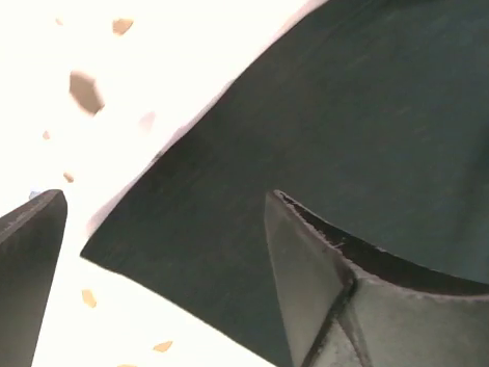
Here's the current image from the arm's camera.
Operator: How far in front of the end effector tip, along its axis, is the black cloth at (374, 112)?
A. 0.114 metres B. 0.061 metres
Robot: B.
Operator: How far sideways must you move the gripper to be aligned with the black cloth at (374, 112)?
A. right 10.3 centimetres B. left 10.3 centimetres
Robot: A.
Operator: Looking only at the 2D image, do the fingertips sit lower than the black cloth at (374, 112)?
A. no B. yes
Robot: B.
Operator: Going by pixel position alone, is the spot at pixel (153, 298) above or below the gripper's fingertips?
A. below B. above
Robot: A.
